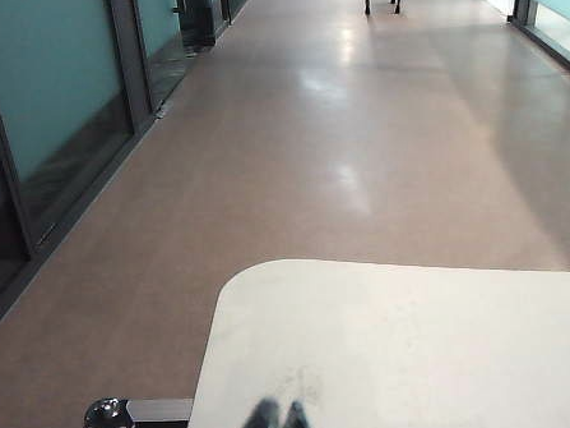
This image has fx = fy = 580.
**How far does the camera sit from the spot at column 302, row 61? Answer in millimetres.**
about 3632 millimetres

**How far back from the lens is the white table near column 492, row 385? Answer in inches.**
about 12.4 inches

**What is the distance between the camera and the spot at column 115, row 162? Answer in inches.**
about 93.0 inches

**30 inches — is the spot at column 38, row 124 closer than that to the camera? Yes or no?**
no

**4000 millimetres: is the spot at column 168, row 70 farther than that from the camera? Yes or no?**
no

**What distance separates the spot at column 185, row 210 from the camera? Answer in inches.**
about 81.0 inches

